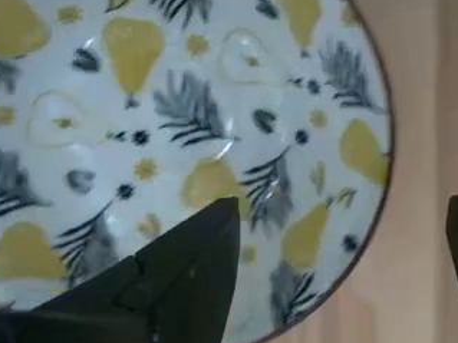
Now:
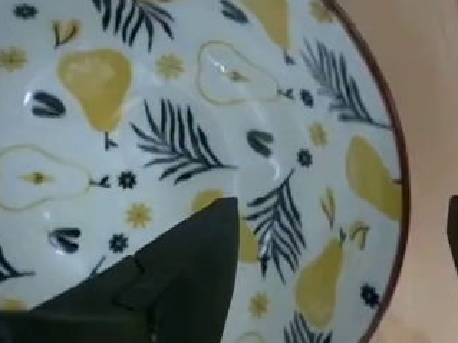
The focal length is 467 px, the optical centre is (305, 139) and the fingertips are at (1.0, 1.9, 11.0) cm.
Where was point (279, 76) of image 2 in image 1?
[292, 67]
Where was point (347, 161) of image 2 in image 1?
[343, 139]
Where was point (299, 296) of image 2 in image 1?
[284, 247]
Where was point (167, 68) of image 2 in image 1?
[194, 45]
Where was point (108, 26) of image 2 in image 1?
[155, 2]
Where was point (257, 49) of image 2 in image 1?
[278, 42]
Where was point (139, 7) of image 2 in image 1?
out of view
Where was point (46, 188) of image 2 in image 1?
[71, 133]
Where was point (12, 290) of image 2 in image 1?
[33, 216]
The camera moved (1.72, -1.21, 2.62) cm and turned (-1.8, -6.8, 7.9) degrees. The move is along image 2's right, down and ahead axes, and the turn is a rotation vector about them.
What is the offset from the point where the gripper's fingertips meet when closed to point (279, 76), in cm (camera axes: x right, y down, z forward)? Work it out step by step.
In image 1: (292, 67)
Lens distortion: small
Corrected for the turn = (292, 67) rotated by (1.8, 6.8, -7.9) degrees = (337, 50)
Parallax in x = 337 - 279 = 58 px
Pixels from centre = 337 - 305 = 32 px
Depth = (focal length * move right - pixels from centre * move ahead) / parallax = (467 * 1.72 - 32 * 2.62) / 58 = (803.24 - 83.84) / 58 = 719.4 / 58 = 12.4 cm
Right of the camera = (x - centre x) * depth / focal length = (279 - 305) * 12.4 / 467 = -0.7 cm
Down from the camera = (y - centre y) * depth / focal length = (76 - 139) * 12.4 / 467 = -1.7 cm
From the fingertips = (right, down, depth) - fingertips = (-0.7, -1.7, 12.4) - (1.0, 1.9, 11.0) = (-1.7, -3.6, 1.4) cm
Is that point where the fingertips would close? no
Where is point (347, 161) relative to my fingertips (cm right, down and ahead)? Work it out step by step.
In image 1: (343, 139)
Lens distortion: small
Corrected for the turn = (343, 139) rotated by (1.8, 6.8, -7.9) degrees = (398, 115)
Parallax in x = 398 - 347 = 51 px
Pixels from centre = 398 - 305 = 93 px
Depth = (focal length * move right - pixels from centre * move ahead) / parallax = (467 * 1.72 - 93 * 2.62) / 51 = (803.24 - 243.66) / 51 = 559.58 / 51 = 11.0 cm
Right of the camera = (x - centre x) * depth / focal length = (347 - 305) * 11.0 / 467 = 1.0 cm
Down from the camera = (y - centre y) * depth / focal length = (161 - 139) * 11.0 / 467 = 0.5 cm
From the fingertips = (right, down, depth) - fingertips = (1.0, 0.5, 11.0) - (1.0, 1.9, 11.0) = (0.0, -1.4, 0.0) cm
Is that point where the fingertips would close? maybe
